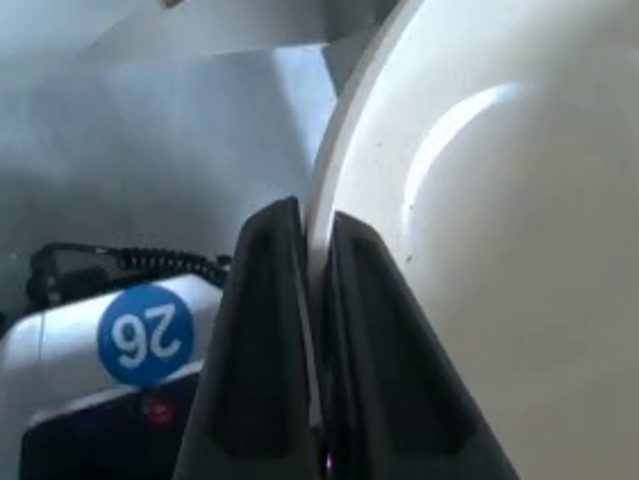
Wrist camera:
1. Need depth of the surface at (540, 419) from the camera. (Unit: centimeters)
~17.7 cm
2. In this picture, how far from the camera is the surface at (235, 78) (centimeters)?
~100.5 cm
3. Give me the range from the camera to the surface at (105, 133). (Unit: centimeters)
~90.3 cm
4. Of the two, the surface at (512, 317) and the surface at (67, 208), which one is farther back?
The surface at (67, 208)
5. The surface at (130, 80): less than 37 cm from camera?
Nope
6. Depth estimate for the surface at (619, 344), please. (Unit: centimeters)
~18.2 cm
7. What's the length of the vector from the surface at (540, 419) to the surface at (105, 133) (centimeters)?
~81.1 cm
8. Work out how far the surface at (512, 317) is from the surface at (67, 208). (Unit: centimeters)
~78.6 cm
